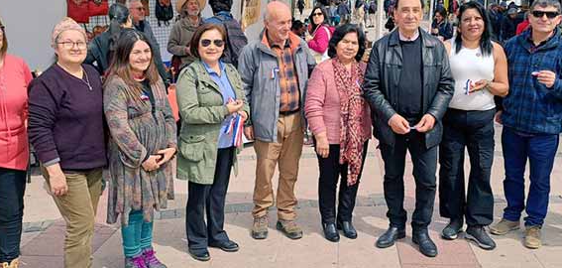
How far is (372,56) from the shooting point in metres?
3.68

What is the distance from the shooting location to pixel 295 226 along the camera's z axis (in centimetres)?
433

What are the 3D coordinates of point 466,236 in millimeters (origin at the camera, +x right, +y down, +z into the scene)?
(1334, 740, 4115)

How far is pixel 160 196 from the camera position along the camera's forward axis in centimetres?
343

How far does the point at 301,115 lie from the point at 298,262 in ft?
3.28

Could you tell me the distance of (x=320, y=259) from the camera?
3.89m

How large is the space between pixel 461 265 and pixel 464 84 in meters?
1.17

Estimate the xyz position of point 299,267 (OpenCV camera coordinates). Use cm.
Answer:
(12, 86, 379)

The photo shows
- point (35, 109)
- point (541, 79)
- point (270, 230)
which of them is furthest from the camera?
point (270, 230)

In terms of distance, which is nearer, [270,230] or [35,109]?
[35,109]

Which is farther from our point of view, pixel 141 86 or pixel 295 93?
pixel 295 93

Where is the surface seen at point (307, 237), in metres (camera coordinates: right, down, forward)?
(0.20, 0.76, 4.26)

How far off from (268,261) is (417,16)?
1.86 m

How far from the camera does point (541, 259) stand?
12.5ft

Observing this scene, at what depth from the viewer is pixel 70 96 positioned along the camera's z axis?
3010 mm

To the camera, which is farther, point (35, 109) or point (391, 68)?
point (391, 68)

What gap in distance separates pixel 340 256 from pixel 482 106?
1.37 meters

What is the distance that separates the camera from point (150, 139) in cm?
330

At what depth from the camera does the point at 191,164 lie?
3.66 m

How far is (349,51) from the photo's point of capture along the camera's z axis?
3.75 m

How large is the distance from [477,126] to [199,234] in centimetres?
197

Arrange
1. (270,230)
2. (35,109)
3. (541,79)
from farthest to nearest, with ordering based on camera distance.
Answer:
(270,230) > (541,79) > (35,109)

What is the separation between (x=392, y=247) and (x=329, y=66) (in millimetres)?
1341
